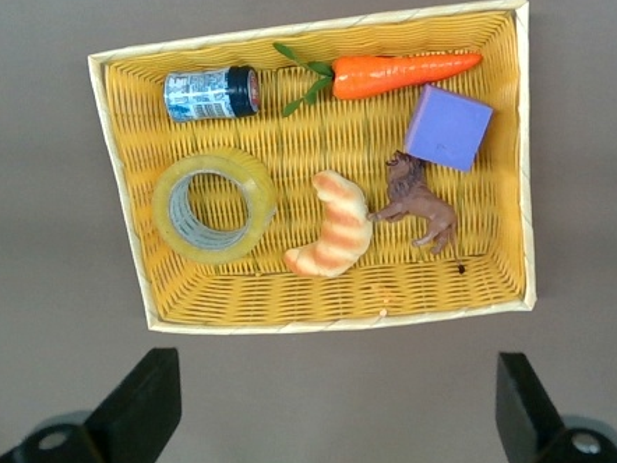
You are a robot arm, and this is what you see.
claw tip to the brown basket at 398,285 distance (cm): 40
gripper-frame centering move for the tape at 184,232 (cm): 18 to the left, then 5 down
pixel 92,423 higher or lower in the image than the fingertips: lower
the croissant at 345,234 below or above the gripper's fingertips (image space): above
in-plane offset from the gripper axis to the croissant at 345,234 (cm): 2 to the left, then 5 down
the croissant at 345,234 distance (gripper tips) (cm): 38
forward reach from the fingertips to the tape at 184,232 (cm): 37
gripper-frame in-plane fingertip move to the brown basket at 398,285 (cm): 3 to the right, then 11 down
